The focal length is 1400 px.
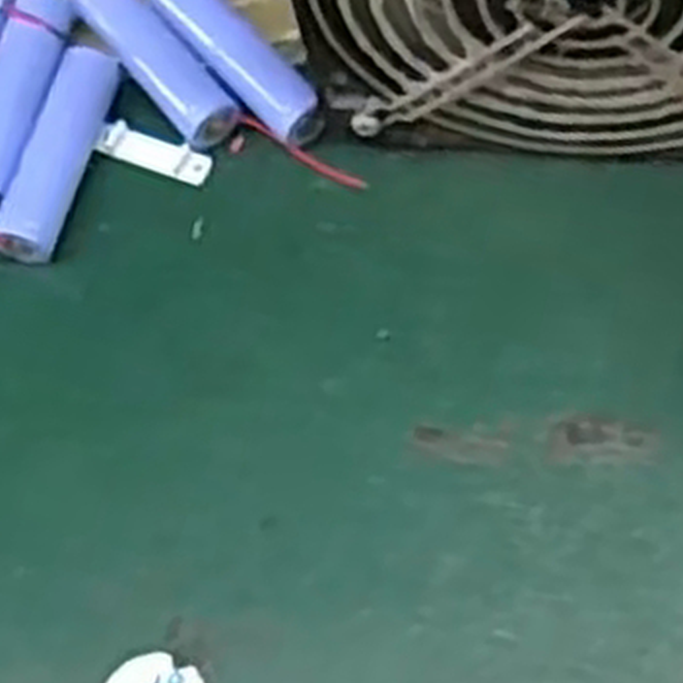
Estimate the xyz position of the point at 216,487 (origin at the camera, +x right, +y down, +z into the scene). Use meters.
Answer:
(-0.033, 0.040, 0.386)

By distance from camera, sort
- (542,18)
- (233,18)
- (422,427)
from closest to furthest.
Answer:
(542,18) → (422,427) → (233,18)

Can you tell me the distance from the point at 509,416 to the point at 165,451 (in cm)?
9.5

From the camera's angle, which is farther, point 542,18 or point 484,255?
point 484,255

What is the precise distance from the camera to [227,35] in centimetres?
42.9

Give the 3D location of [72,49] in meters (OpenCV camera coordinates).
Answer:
(-0.080, -0.088, 0.434)

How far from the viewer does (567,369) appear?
381 millimetres

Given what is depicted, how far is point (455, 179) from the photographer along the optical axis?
40.9 centimetres

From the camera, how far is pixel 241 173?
0.42m

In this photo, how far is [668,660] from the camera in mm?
346

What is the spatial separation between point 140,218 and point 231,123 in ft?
0.13

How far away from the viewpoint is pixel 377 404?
0.39 m

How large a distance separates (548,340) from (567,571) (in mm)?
65

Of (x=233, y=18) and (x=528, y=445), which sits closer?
(x=528, y=445)

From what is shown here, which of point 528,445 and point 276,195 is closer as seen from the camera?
point 528,445

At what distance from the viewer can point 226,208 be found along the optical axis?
42.0cm

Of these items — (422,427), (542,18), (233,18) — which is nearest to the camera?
(542,18)

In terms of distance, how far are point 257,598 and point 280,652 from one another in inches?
0.63

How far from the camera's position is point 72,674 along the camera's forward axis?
368 millimetres

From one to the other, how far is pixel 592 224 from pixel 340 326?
0.255 feet

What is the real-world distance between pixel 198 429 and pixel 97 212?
0.08 m

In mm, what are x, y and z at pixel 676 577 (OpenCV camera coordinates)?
(86, 61, 354)

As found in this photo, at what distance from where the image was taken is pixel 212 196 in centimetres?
42.2
